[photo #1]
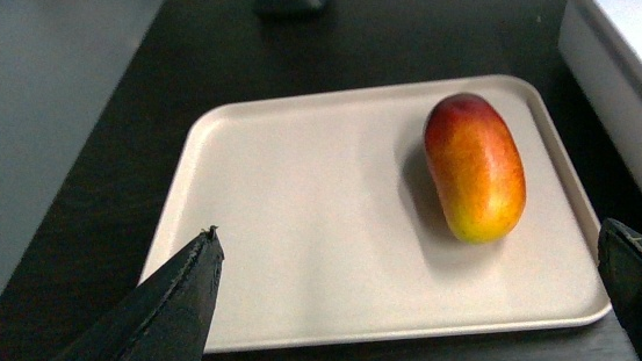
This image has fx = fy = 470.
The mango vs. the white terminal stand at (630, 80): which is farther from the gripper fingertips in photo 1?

the white terminal stand

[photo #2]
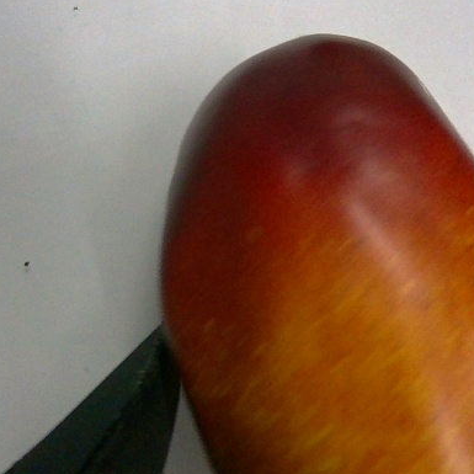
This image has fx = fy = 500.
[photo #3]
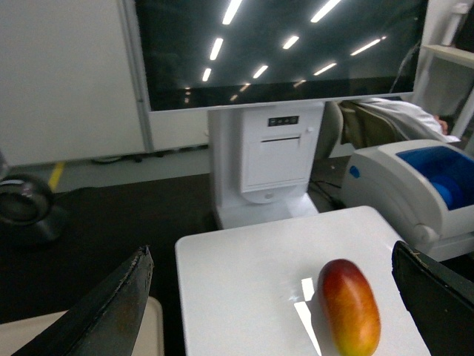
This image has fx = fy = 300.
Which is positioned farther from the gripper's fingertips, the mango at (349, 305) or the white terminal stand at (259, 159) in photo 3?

the white terminal stand

